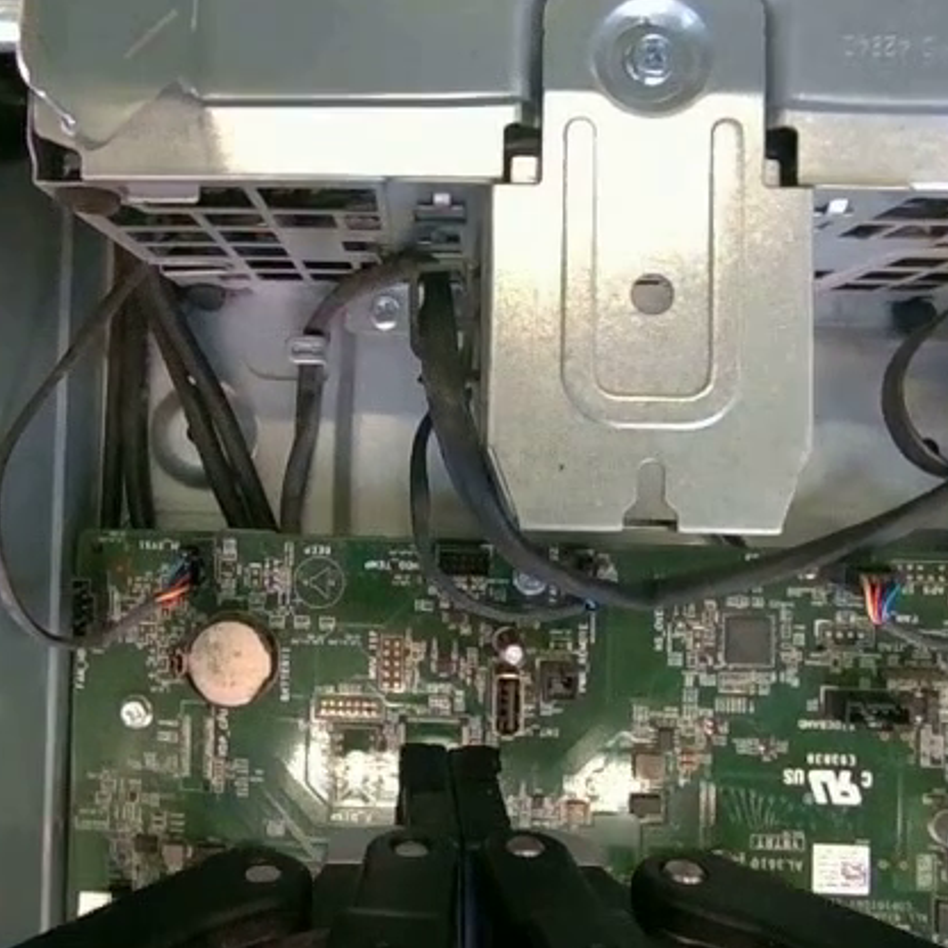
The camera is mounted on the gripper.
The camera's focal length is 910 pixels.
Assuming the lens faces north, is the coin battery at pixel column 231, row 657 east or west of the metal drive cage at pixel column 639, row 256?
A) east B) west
B) west

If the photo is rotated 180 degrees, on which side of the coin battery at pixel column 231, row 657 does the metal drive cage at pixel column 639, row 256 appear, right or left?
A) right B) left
B) left

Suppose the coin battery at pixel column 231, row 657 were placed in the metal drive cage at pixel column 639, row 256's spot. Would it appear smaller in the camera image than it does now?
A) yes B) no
B) no

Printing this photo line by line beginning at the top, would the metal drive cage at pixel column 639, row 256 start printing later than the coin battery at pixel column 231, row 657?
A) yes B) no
B) no

